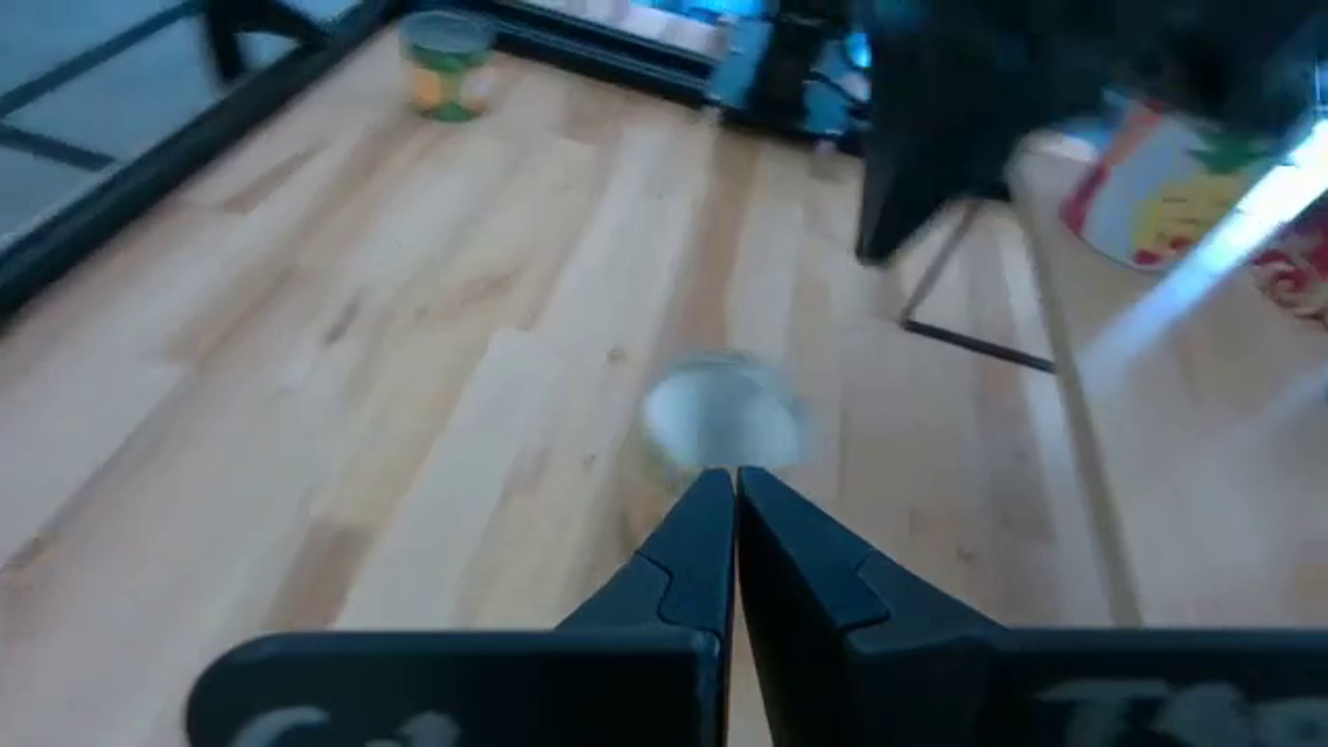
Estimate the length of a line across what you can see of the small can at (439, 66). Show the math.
True size ≈ 5.8 cm
Opposite edges: (409, 66), (488, 66)
Size in the image = 488 - 409 = 79 px
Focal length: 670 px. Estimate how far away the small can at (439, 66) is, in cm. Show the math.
Distance = focal length × true size / size in the image = 670 × 5.8 / 79 = 49.2 cm
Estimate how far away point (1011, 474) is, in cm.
42.0
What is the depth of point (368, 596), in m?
0.298
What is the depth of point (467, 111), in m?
0.536
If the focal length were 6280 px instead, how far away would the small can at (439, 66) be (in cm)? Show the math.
Distance = focal length × true size / size in the image = 6280 × 5.8 / 79 = 461.1 cm
